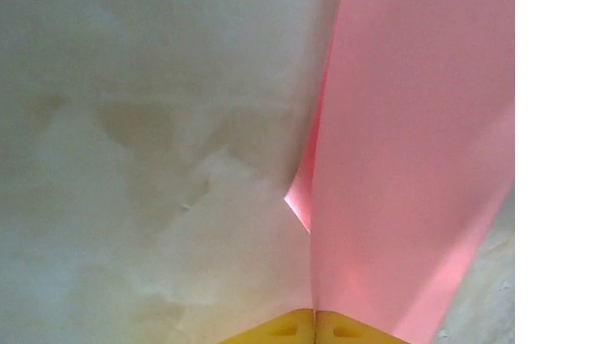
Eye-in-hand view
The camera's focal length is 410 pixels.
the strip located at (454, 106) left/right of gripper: right
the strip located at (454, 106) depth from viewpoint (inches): 4.0
